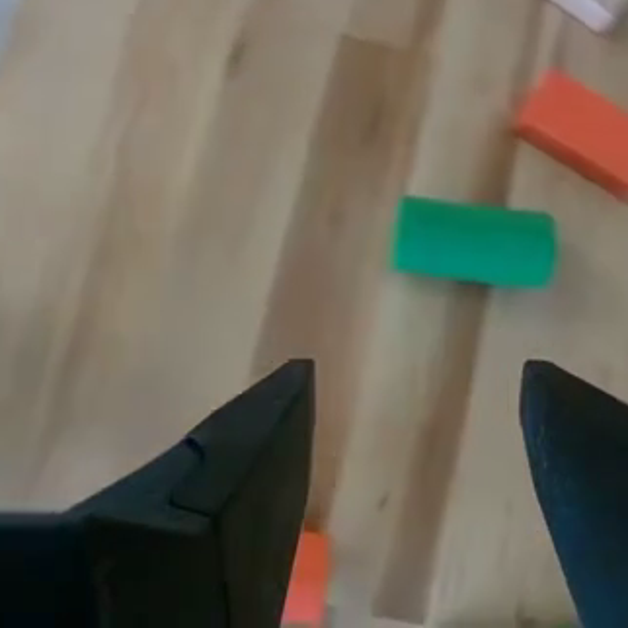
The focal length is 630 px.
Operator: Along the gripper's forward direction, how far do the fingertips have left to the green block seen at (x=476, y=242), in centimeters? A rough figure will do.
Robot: 14
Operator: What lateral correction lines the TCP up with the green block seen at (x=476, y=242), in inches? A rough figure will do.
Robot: 1 right
